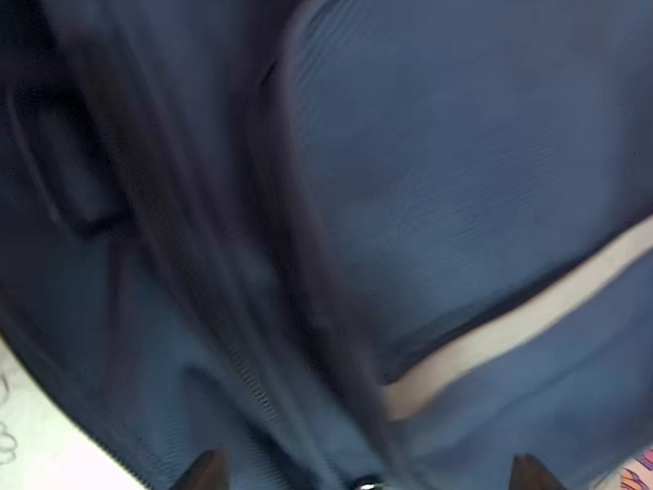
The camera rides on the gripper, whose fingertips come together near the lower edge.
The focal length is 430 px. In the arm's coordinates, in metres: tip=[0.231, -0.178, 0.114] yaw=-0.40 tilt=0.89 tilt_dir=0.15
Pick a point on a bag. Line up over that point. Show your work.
Bag: at (321, 218)
Spot straight below the gripper: (165, 366)
Gap right in the image ≈ -0.001 m
Gap up in the image ≈ 0.055 m
Image right, in the arm's axes = (cos(yaw), sin(yaw)) = (cos(-0.40), sin(-0.40)) = (0.921, -0.389)
Image up, in the arm's axes = (-sin(yaw), cos(yaw)) = (0.389, 0.921)
Move = gap right × image right + gap up × image up = -0.001 × (0.921, -0.389) + 0.055 × (0.389, 0.921) = (0.020, 0.051) m
Target = tip + move = (0.231, -0.178) + (0.020, 0.051) = (0.251, -0.127) m
Length of the move = √(0.020² + 0.051²) = 0.055 m
Lined up to begin with (within 0.02 m)? 0.055 ≥ 0.02, so no
